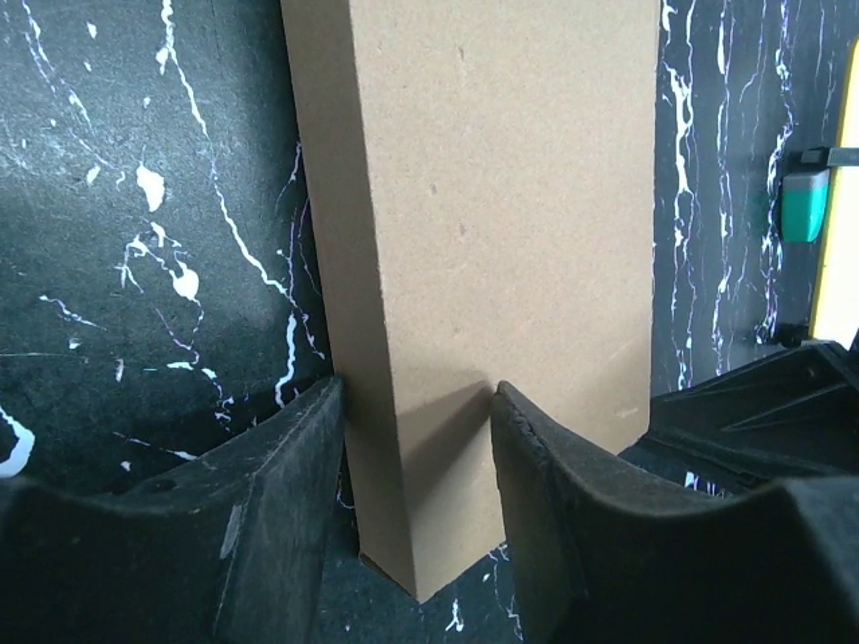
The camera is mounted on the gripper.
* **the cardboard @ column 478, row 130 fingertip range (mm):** 72
